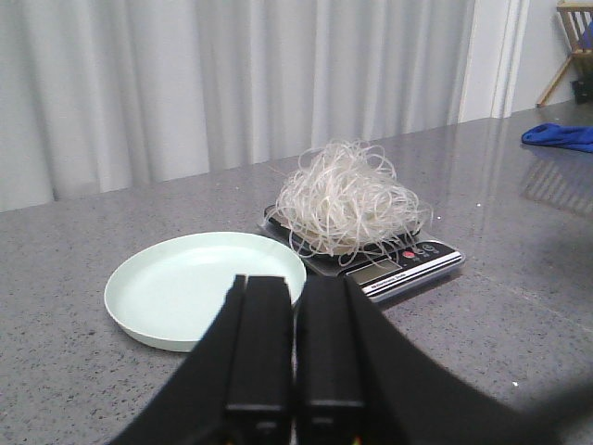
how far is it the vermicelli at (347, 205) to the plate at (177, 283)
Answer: Around 18.7 centimeters, point to point.
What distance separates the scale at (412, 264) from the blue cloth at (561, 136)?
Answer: 67.9 centimeters or so.
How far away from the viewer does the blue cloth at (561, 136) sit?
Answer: The depth is 93.8 centimeters.
